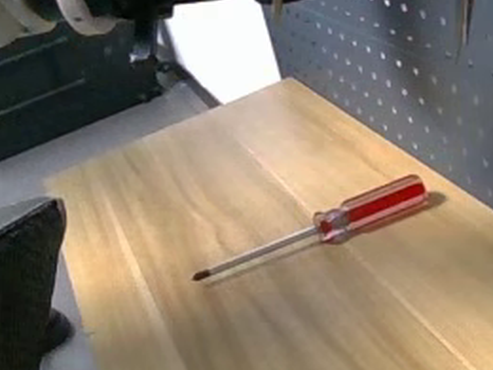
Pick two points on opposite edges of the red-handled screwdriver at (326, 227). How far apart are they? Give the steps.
Real size ≈ 17.7 cm
Edges: (200, 280), (423, 188)
Size in pixels = sqrt((423 - 200)^2 + (280 - 188)^2) = 241 px
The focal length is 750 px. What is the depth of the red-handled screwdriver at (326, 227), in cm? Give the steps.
Depth = focal length * real size / size in pixels = 750 * 17.7 / 241 = 55.1 cm
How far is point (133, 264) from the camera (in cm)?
58.8
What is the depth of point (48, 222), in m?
0.10
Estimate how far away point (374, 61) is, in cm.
64.2
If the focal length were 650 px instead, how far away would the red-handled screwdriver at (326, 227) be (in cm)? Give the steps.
Depth = focal length * real size / size in pixels = 650 * 17.7 / 241 = 47.7 cm
